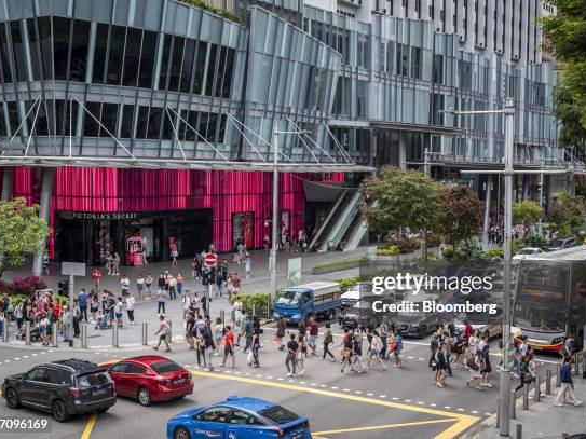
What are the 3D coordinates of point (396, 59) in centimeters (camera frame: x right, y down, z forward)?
(1028, -1584, 7672)

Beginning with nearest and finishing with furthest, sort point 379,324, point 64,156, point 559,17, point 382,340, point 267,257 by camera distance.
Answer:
1. point 559,17
2. point 382,340
3. point 379,324
4. point 64,156
5. point 267,257

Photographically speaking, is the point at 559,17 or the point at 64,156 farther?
the point at 64,156

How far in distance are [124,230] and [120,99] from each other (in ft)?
30.7

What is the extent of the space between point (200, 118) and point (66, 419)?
3637cm

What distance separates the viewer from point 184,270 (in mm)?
52726

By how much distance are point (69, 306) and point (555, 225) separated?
5647cm

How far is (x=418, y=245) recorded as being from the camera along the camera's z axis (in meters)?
65.6

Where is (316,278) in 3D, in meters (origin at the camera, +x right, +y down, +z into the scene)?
(1.49, 3.71, 48.46)

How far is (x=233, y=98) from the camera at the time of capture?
57.6 meters

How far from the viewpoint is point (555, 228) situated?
78.4 metres

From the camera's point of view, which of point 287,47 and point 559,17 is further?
point 287,47

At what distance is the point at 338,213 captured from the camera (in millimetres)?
68404

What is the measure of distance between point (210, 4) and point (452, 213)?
2334cm

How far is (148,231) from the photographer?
2185 inches

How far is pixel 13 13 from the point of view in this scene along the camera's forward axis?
46341 mm

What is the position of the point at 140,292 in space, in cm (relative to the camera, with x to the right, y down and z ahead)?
(-826, 398, 4211)

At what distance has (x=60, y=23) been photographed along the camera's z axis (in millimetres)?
45469

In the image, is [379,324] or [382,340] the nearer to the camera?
[382,340]

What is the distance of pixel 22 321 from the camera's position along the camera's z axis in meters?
34.2

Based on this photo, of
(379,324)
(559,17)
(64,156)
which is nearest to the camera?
(559,17)

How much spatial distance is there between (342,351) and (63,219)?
31788 mm

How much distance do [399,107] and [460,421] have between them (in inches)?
2291
